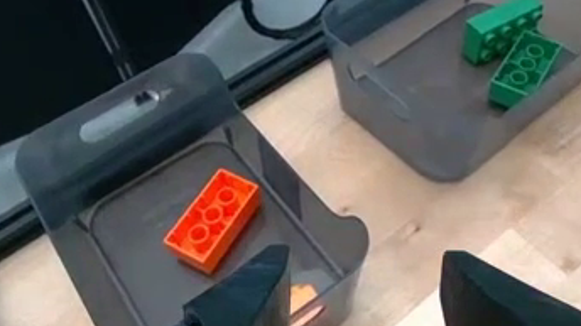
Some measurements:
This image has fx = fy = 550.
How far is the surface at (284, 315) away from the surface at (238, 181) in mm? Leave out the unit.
276
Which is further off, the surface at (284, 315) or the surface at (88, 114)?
surface at (88, 114)
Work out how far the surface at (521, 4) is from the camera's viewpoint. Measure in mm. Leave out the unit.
427
